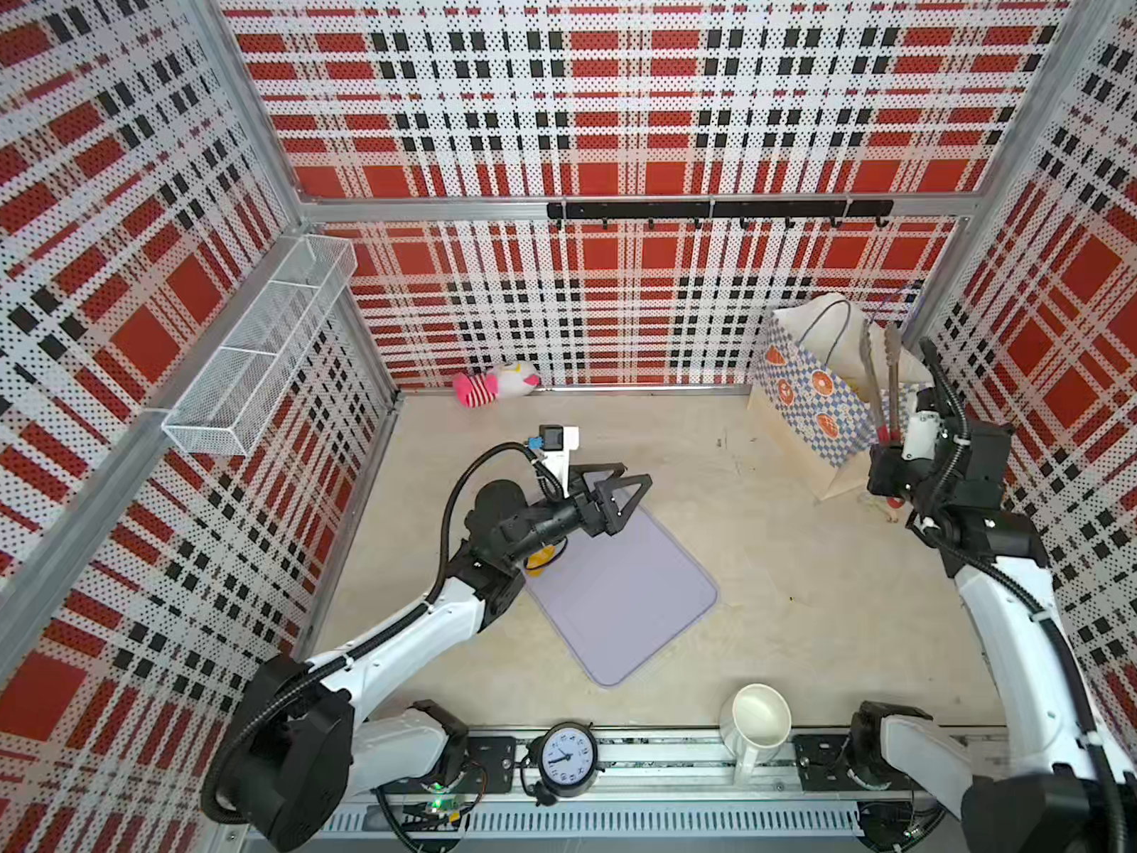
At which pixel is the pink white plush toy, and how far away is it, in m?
(517, 379), 1.160 m
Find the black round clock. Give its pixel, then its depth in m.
(562, 762), 0.728 m
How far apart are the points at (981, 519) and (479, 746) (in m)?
0.71
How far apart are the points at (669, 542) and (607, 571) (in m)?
0.13
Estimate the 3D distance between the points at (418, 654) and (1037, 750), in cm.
52.7
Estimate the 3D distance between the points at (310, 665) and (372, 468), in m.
0.76
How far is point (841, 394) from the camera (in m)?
0.88
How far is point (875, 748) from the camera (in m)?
0.66
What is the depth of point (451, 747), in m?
0.66
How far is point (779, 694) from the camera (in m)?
0.73
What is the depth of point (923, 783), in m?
0.56
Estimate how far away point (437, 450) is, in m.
1.13
